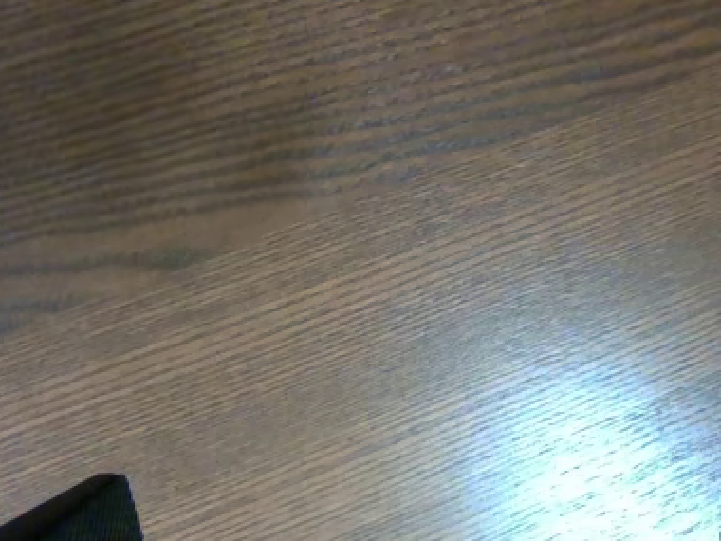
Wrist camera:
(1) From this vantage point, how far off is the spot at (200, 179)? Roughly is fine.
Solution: 0.18 m
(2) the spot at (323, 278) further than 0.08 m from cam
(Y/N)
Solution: Y
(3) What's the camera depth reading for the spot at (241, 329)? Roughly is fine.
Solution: 0.19 m
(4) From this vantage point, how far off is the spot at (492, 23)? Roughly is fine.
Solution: 0.19 m
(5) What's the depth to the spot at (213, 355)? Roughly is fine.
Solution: 0.19 m
